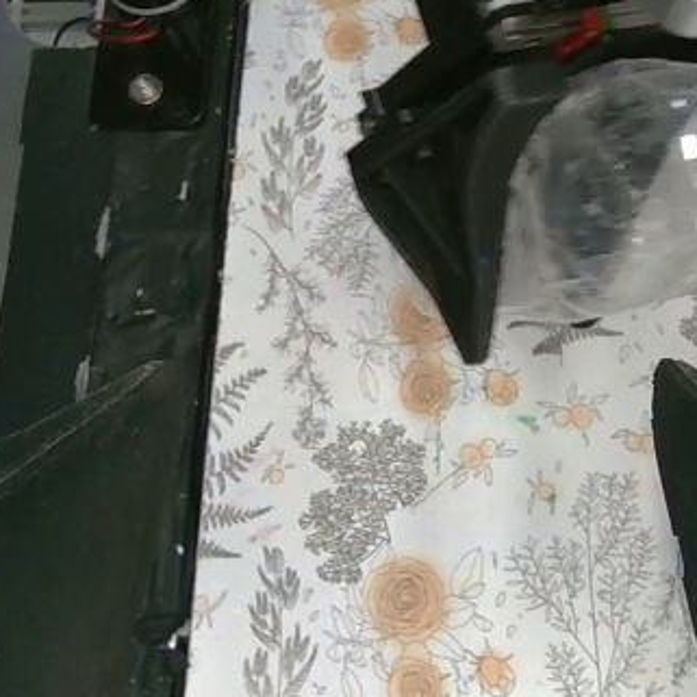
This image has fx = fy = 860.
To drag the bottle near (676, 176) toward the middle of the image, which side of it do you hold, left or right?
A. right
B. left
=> B
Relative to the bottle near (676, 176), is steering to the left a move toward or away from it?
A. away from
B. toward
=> A
